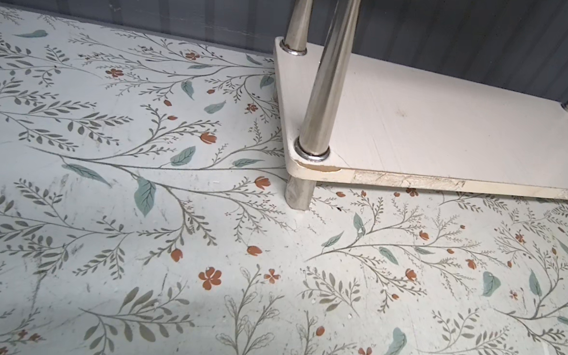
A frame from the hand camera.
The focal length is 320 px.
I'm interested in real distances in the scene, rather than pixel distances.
How far is the spot at pixel (183, 219) away from the spot at pixel (215, 29)?

0.327m

Could you estimate how far the spot at pixel (488, 141) is from the camera?

0.342m

Determine whether the spot at pixel (116, 248) is positioned at a distance of less than 0.52m from the camera. True or false?

true

Please tell me the depth of the spot at pixel (375, 296) as seen from the camera.

0.263m

